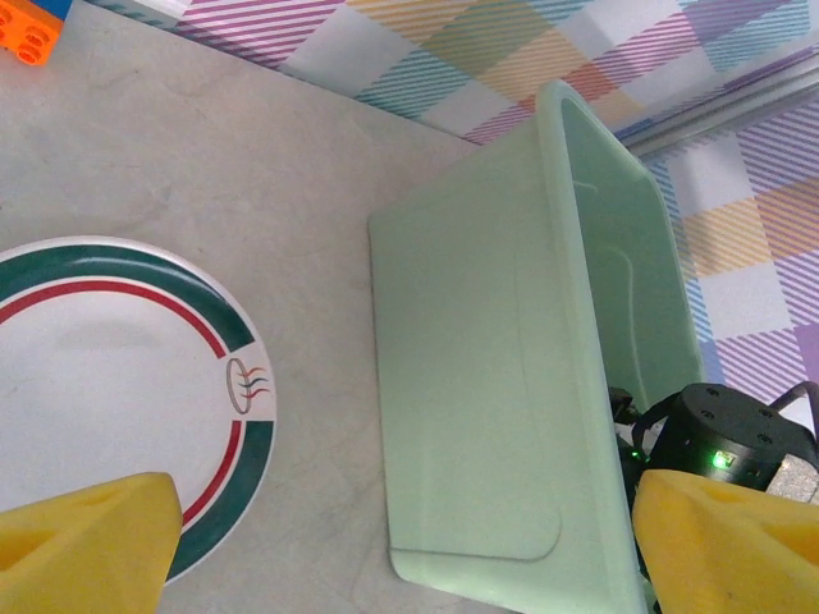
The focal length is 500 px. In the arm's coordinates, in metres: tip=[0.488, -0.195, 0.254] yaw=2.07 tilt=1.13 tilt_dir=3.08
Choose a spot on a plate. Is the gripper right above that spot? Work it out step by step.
Plate: pixel (135, 365)
Going straight down, the gripper lands at: (42, 518)
Gap right in the picture ≈ 0.024 m
Gap up in the picture ≈ 0.079 m
Picture right, in the arm's axes = (cos(yaw), sin(yaw)) = (cos(2.07), sin(2.07)) = (-0.479, 0.878)
Picture up, in the arm's axes = (-sin(yaw), cos(yaw)) = (-0.878, -0.479)
Move = gap right * picture right + gap up * picture up = 0.024 * (-0.479, 0.878) + 0.079 * (-0.878, -0.479) = (-0.081, -0.017) m
New position = tip + move = (0.488, -0.195) + (-0.081, -0.017) = (0.407, -0.212) m
Distance to move = sqrt((-0.081)^2 + (-0.017)^2) = 0.083 m
Lined up (within 0.02 m)? 0.083 >= 0.02, so no
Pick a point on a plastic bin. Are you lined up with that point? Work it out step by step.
Plastic bin: pixel (541, 236)
Going straight down, the gripper lands at: (42, 518)
Gap right in the picture ≈ 0.177 m
Gap up in the picture ≈ 0.157 m
Picture right, in the arm's axes = (cos(yaw), sin(yaw)) = (cos(2.07), sin(2.07)) = (-0.479, 0.878)
Picture up, in the arm's axes = (-sin(yaw), cos(yaw)) = (-0.878, -0.479)
Move = gap right * picture right + gap up * picture up = 0.177 * (-0.479, 0.878) + 0.157 * (-0.878, -0.479) = (-0.223, 0.080) m
New position = tip + move = (0.488, -0.195) + (-0.223, 0.080) = (0.265, -0.115) m
Distance to move = sqrt((-0.223)^2 + 0.080^2) = 0.237 m
Lined up (within 0.02 m)? 0.237 >= 0.02, so no
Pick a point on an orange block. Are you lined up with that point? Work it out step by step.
Orange block: pixel (30, 28)
Going straight down, the gripper lands at: (42, 518)
Gap right in the picture ≈ -0.071 m
Gap up in the picture ≈ 0.229 m
Picture right, in the arm's axes = (cos(yaw), sin(yaw)) = (cos(2.07), sin(2.07)) = (-0.479, 0.878)
Picture up, in the arm's axes = (-sin(yaw), cos(yaw)) = (-0.878, -0.479)
Move = gap right * picture right + gap up * picture up = -0.071 * (-0.479, 0.878) + 0.229 * (-0.878, -0.479) = (-0.167, -0.172) m
New position = tip + move = (0.488, -0.195) + (-0.167, -0.172) = (0.321, -0.367) m
Distance to move = sqrt((-0.167)^2 + (-0.172)^2) = 0.240 m
Lined up (within 0.02 m)? 0.240 >= 0.02, so no
